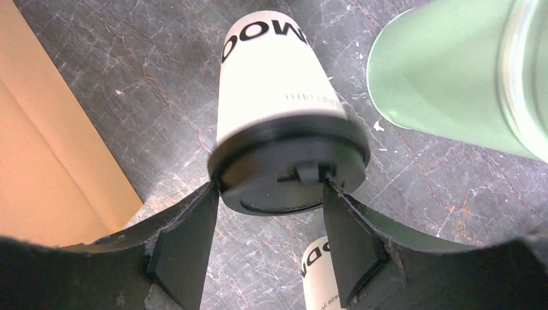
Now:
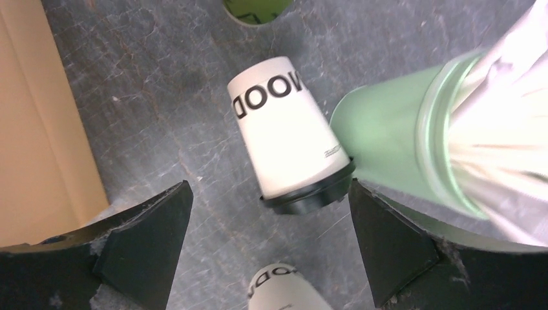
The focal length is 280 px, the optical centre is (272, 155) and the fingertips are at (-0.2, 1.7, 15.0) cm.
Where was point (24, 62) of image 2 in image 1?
[6, 76]
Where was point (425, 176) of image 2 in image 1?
[508, 116]
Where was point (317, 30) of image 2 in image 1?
out of view
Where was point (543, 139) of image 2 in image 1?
out of view
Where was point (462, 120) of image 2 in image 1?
out of view
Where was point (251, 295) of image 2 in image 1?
[304, 273]
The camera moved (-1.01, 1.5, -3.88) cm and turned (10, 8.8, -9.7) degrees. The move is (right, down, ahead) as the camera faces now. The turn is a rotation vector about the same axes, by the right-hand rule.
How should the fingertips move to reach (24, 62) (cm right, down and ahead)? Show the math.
In image 1: (6, 76)
Lens distortion: small
Corrected for the turn = (6, 76) rotated by (-10, -8.8, 9.7) degrees = (-56, 66)
Shift in x = -56 - 24 = -80 px
Pixels from centre = -56 - 272 = -328 px
Depth = (focal length × move right - pixels from centre × move ahead) / shift = (280 × (-1.01) - (-328) × (-3.88)) / (-80) = (-282.8 - 1272.64) / (-80) = -1555.44 / (-80) = 19.4 cm
Right of the camera ≈ -17.4 cm
Down from the camera ≈ -6.6 cm
From the fingertips = (right, down, depth) - fingertips = (-17.4, -6.6, 19.4) - (-0.2, 1.7, 15.0) = (-17.2, -8.3, 4.4) cm
Would the fingertips close on that exact spot? no
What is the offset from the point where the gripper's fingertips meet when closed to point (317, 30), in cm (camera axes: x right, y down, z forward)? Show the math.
In image 1: out of view, so can't triangulate
Depth ≈ 29.0 cm
Right of the camera ≈ 4.7 cm
Down from the camera ≈ -13.1 cm
From the fingertips = (right, down, depth) - fingertips = (4.7, -13.1, 29.0) - (-0.2, 1.7, 15.0) = (4.9, -14.8, 14.0) cm
Would the fingertips close on that exact spot? no
